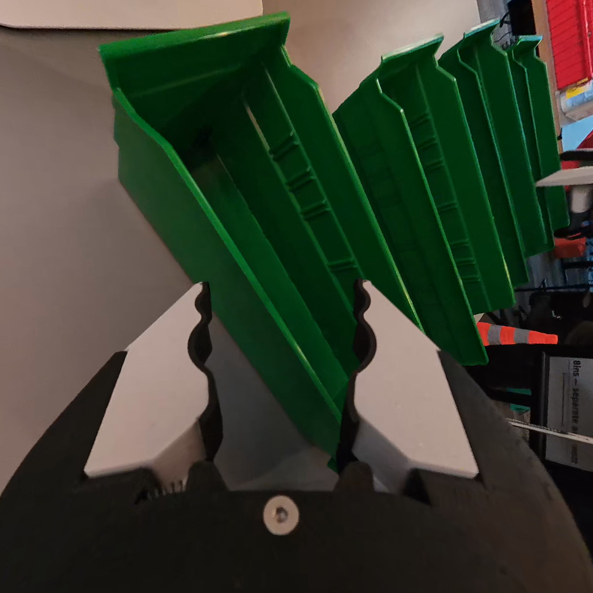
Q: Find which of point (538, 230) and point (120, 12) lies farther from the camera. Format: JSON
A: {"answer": "point (538, 230)"}
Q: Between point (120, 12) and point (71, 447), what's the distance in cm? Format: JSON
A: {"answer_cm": 27.2}
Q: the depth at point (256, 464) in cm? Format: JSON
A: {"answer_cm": 24.3}
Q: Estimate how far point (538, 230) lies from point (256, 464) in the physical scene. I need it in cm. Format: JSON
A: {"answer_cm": 47.4}
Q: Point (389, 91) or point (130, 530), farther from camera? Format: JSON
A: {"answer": "point (389, 91)"}
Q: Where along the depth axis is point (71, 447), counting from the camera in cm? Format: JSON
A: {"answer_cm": 5.9}
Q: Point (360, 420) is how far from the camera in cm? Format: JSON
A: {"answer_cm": 6.8}
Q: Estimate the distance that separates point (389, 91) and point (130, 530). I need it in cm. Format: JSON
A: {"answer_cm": 37.4}
